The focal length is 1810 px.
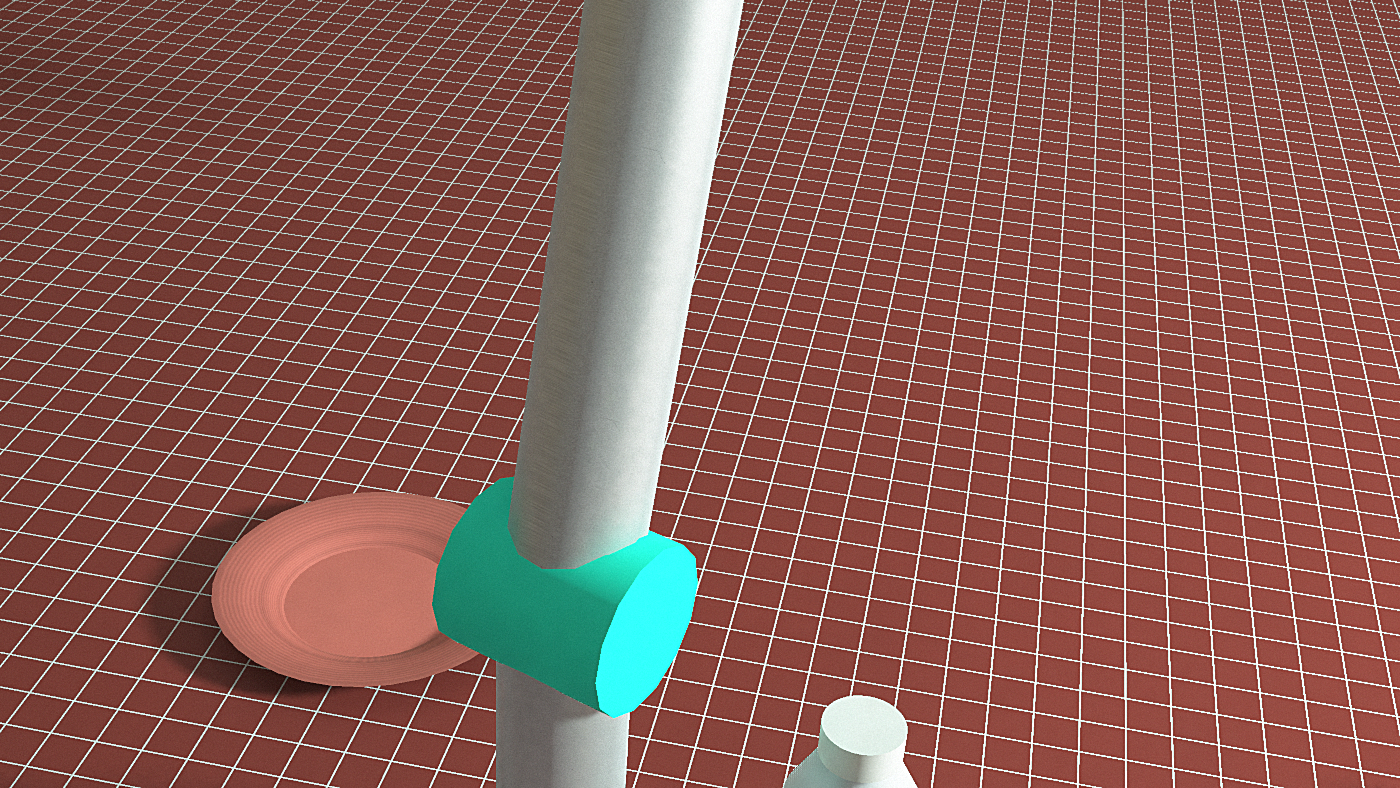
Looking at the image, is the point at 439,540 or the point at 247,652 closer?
the point at 247,652

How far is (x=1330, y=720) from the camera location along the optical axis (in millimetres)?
829

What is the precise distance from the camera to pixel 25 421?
0.965 m

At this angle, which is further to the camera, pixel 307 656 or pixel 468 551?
pixel 307 656

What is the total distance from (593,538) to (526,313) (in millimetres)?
542

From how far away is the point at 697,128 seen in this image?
0.521 metres

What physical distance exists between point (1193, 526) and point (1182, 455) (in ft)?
0.220

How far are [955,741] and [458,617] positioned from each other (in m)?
0.301

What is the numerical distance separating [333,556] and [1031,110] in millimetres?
743

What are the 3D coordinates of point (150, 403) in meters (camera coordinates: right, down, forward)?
(-0.299, 0.005, 0.987)

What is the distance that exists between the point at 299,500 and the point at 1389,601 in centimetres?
55.1

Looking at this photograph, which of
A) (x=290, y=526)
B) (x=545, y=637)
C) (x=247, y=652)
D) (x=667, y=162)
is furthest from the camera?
(x=290, y=526)

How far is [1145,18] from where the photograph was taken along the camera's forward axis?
1.590 meters

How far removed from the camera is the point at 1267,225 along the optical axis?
49.51 inches

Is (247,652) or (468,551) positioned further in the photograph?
(247,652)

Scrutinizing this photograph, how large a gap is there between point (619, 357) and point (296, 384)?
51.2 centimetres

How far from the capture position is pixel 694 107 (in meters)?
0.517

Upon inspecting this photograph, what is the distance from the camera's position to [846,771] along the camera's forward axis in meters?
0.623

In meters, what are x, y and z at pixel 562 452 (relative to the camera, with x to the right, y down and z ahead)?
(-0.042, 0.018, 0.554)

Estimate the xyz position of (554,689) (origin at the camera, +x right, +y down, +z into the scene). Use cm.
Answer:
(-4.7, 9.6, 58.9)

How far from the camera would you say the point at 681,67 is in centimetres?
50.9

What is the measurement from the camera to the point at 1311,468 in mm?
1004

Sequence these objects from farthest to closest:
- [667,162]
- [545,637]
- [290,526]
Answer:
[290,526], [545,637], [667,162]
